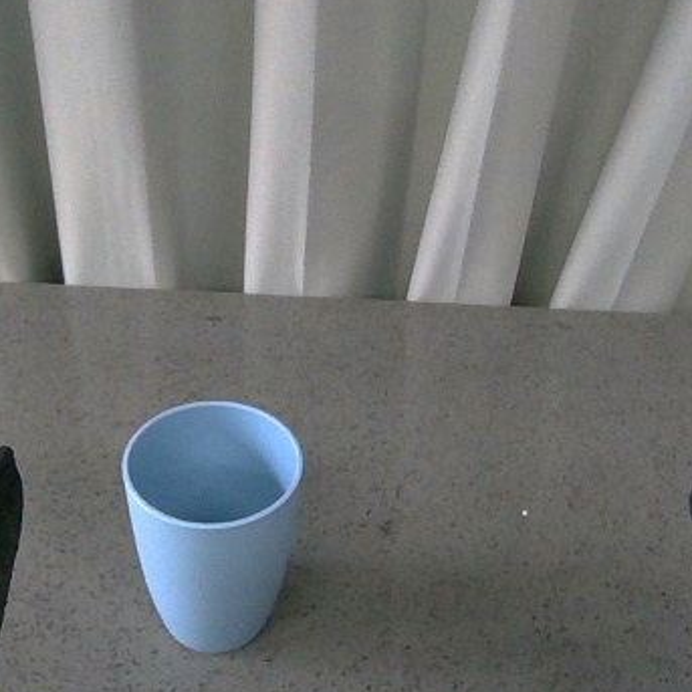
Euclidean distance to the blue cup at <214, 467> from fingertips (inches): 12.1
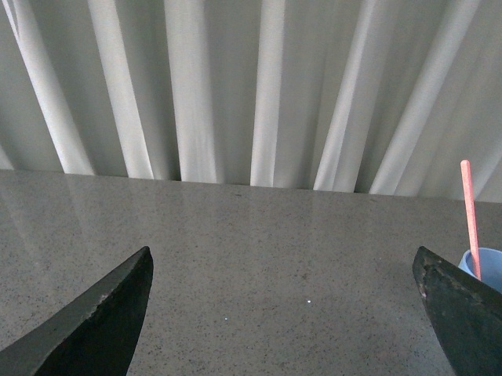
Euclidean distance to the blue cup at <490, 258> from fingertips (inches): 15.5
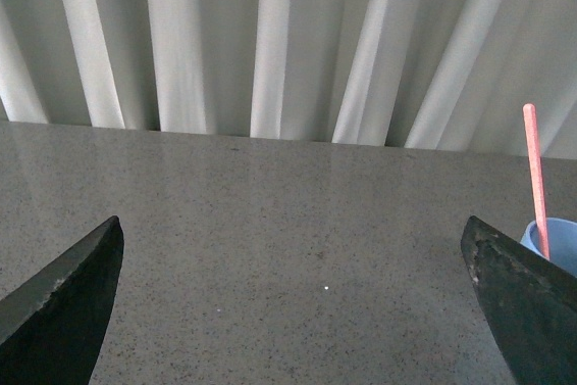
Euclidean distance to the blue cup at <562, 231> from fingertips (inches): 15.5
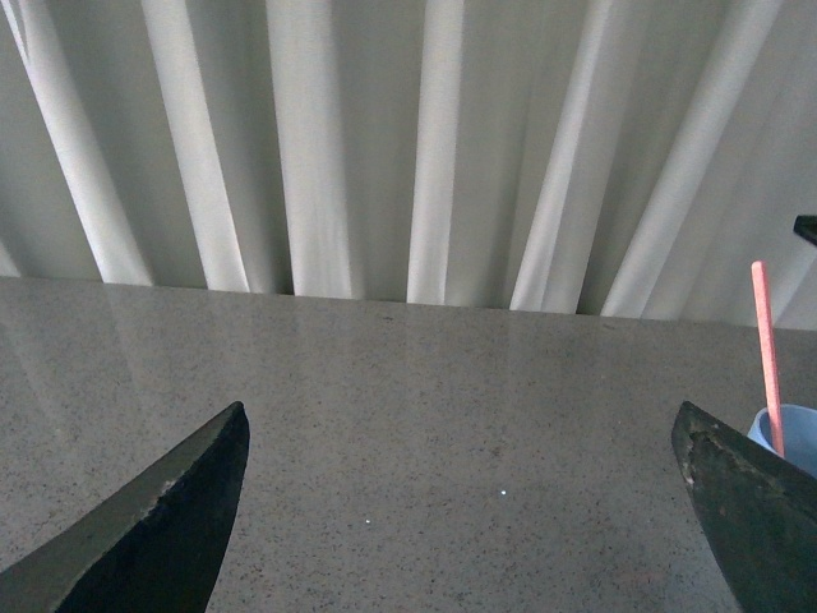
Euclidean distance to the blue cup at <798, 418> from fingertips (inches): 15.4
